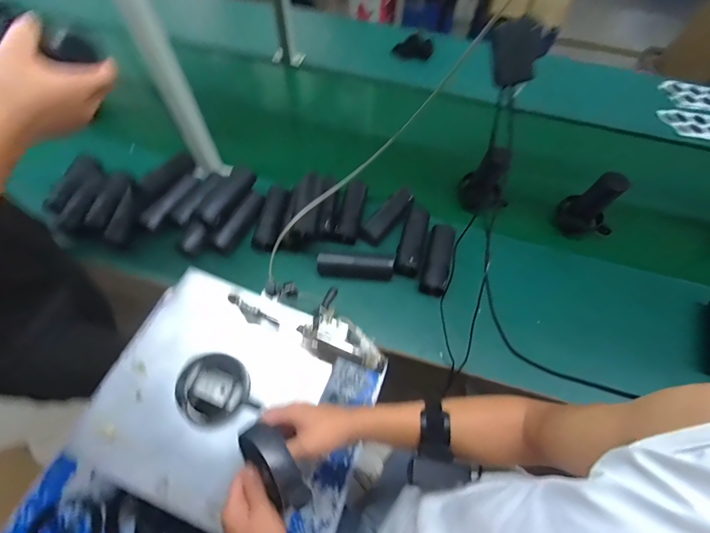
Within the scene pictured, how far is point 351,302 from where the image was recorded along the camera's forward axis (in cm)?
73.9

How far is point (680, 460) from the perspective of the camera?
192 millimetres

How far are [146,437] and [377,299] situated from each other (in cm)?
46.3

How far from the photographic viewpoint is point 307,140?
1.487 metres

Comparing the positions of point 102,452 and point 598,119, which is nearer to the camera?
point 102,452

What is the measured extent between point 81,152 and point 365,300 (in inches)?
33.31

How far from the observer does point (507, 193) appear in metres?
0.810

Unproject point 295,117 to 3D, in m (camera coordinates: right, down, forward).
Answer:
(-0.251, -0.629, 1.443)

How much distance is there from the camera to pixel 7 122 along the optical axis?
14.43 inches

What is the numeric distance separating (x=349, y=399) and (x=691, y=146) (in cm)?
124.6

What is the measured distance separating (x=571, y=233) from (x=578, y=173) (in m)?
0.490

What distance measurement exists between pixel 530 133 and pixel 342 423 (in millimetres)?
1112

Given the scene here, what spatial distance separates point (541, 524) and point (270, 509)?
0.899 feet

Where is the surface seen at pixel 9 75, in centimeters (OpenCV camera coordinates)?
(-36.9, -20.4, 36.5)

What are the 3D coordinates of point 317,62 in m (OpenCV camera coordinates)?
(-0.139, -0.756, 1.264)

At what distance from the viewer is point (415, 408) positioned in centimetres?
42.7

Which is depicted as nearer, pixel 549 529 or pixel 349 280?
pixel 549 529

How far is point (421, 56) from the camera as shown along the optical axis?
1157 mm

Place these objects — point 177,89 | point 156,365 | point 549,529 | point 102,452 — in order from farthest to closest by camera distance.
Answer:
point 177,89, point 156,365, point 102,452, point 549,529

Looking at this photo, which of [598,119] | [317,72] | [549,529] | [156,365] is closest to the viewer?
[549,529]

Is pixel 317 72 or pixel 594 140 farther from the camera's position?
pixel 317 72

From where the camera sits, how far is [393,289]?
74.6cm

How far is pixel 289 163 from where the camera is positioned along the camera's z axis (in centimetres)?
159.6
